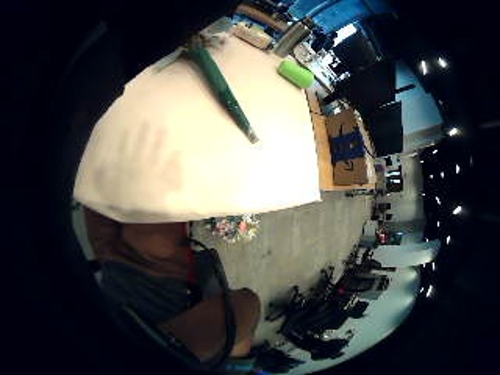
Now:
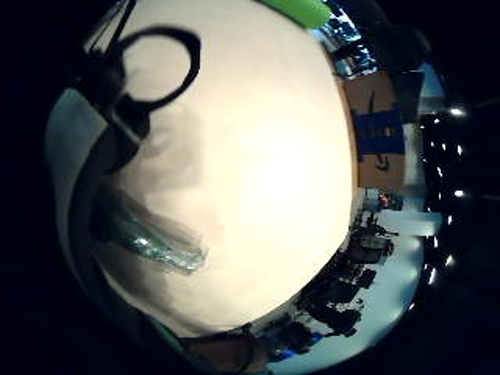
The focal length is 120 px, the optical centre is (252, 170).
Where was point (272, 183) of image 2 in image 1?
[274, 135]
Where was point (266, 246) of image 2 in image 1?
[270, 156]
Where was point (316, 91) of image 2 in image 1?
[294, 114]
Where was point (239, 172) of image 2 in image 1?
[266, 128]
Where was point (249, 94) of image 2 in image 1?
[270, 111]
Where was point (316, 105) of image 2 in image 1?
[293, 119]
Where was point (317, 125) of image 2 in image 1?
[293, 126]
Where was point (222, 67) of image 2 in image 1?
[265, 102]
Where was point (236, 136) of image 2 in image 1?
[266, 119]
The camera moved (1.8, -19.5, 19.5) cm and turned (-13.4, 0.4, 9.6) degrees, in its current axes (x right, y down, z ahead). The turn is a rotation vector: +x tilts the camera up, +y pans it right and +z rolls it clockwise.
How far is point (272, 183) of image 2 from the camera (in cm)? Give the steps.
Match in image 1: (274, 135)
Lens distortion: small
Without the rotation = (274, 135) rotated by (13.4, -0.4, -9.6) degrees = (266, 98)
Parallax in y = 98 − 183 = -85 px
Pixels from centre = 98 − 170 = -72 px
Depth = (focal length × move down − pixels from centre × move ahead) ÷ parallax = (120 × (-19.5) − (-72) × 19.5) ÷ (-85) = (-2340 − (-1404)) ÷ (-85) = -936 ÷ (-85) = 11.0 cm
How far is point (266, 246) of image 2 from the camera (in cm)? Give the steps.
Match in image 1: (270, 156)
Lens distortion: too large to triangulate
Estimated depth ≈ 10.8 cm
